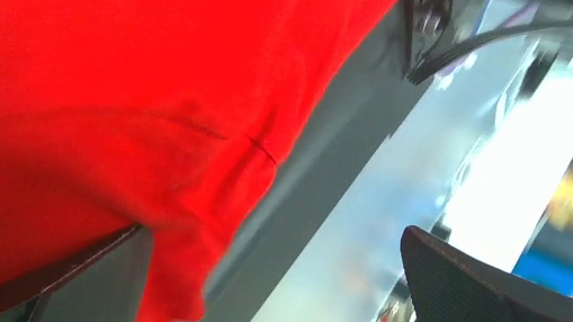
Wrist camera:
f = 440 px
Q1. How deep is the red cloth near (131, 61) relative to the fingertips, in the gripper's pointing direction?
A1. 0.7 cm

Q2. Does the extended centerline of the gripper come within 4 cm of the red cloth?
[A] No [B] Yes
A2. A

